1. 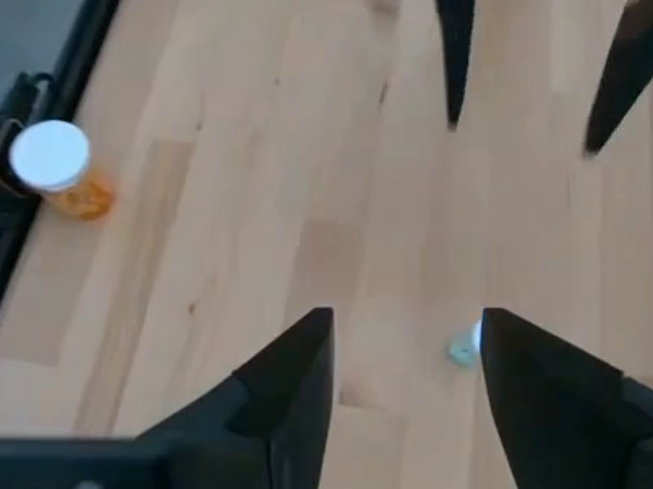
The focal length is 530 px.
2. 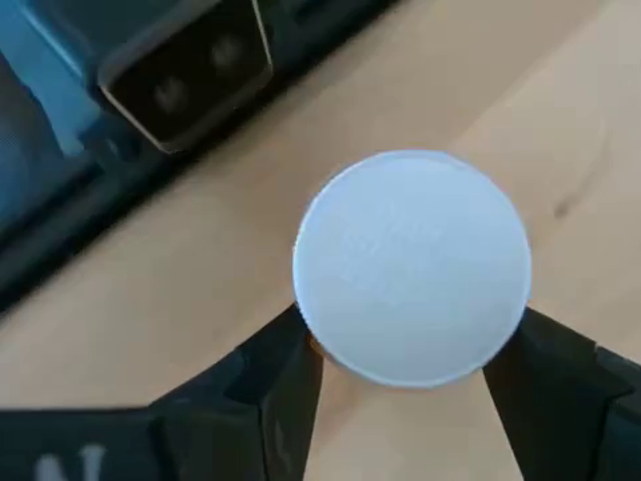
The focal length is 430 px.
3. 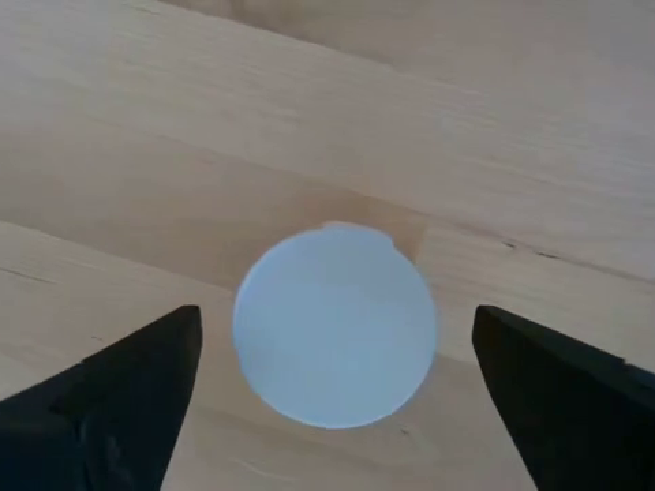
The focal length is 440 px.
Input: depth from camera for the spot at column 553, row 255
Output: Its depth is about 16.0 cm.
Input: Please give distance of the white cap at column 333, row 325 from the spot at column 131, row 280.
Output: I get 10.1 cm.
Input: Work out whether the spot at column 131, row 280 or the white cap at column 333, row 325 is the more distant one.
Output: The spot at column 131, row 280 is farther.
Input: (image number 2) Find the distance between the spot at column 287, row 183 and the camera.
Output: Somewhere near 15.1 cm.
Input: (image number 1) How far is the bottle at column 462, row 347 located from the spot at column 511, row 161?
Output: The distance is about 16.4 cm.
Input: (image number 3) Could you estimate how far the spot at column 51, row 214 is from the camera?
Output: It's about 16.2 cm away.
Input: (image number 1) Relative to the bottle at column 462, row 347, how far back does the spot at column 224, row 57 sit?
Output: Roughly 7.0 cm farther from the camera.
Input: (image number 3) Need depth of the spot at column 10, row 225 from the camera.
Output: Approximately 16.3 cm.
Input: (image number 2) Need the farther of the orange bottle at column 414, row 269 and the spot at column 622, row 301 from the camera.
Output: That would be the spot at column 622, row 301.
